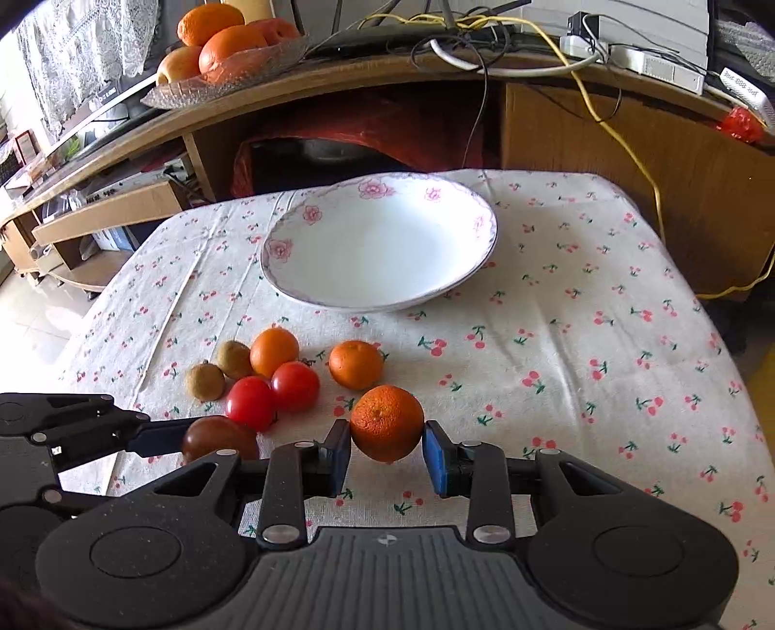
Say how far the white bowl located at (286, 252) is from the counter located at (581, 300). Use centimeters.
Around 23.0 centimetres.

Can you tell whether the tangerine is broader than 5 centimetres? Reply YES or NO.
NO.

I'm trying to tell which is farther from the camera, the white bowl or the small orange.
The white bowl.

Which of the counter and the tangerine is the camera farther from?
The counter.

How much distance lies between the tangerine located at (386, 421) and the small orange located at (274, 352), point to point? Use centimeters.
Around 10.7 centimetres.

